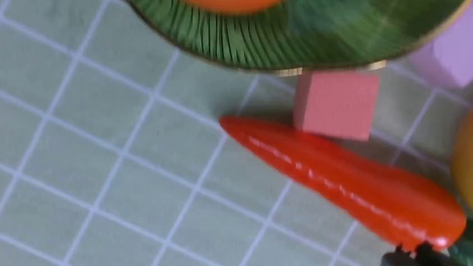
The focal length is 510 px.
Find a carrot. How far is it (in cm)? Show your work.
Position in the image: (390, 198)
Edges: (256, 120), (456, 240)
Size in the image = √((456 - 256)² + (240 - 120)²) = 233 px
Physical size ≈ 12.3 cm
Distance from the camera = focal length · physical size / size in the image = 510 · 12.3 / 233 = 26.9 cm
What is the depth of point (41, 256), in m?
0.30
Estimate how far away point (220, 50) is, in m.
0.25
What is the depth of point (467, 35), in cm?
26.4
